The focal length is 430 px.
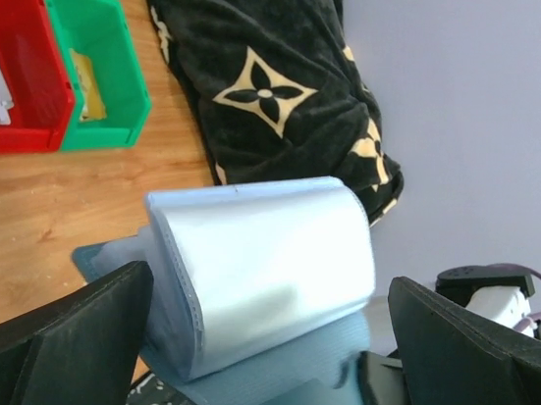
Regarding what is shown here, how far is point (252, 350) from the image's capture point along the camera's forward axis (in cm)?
13.9

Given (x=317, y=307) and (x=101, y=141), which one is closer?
(x=317, y=307)

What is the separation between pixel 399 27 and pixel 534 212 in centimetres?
43.0

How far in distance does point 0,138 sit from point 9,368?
16.06 inches

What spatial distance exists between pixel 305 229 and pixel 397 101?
0.76 m

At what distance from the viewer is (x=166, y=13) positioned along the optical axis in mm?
720

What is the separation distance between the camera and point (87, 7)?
0.52 metres

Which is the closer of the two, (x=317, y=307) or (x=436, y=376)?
(x=436, y=376)

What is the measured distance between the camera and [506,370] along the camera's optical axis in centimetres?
6.9

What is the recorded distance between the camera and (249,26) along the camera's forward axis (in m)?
0.68

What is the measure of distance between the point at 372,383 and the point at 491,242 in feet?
2.53

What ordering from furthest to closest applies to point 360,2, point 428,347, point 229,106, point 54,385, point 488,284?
point 360,2, point 229,106, point 488,284, point 428,347, point 54,385

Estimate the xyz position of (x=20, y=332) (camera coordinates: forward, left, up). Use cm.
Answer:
(8.1, 4.9, -2.6)

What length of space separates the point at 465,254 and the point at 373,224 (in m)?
0.19

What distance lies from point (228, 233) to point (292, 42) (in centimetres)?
63.3

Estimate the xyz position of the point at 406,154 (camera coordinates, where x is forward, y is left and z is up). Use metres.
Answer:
(0.860, -0.274, 0.096)

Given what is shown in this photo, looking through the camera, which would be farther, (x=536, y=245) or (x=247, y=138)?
(x=536, y=245)

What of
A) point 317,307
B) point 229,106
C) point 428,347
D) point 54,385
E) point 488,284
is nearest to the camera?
point 54,385

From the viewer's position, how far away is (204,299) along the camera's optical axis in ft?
0.41

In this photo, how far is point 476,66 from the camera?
0.78 meters

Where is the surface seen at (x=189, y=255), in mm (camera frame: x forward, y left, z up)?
(128, 25, -16)

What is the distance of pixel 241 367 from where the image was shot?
0.455 ft

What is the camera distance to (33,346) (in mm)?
75
